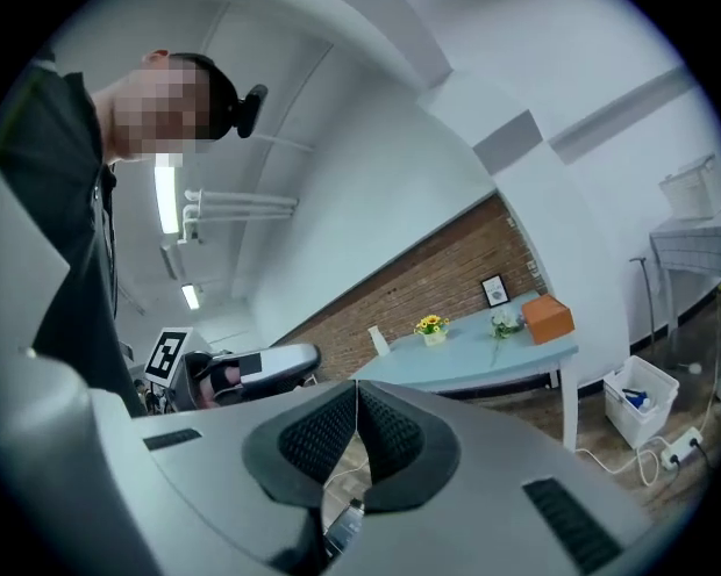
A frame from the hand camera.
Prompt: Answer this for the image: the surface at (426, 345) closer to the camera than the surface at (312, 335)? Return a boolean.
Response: True

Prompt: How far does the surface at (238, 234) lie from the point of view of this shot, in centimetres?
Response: 254 cm.

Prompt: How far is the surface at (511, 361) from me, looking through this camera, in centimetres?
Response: 45 cm.

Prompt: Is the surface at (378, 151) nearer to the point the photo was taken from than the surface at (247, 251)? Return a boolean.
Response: True

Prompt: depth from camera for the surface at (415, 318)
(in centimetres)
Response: 152 cm.

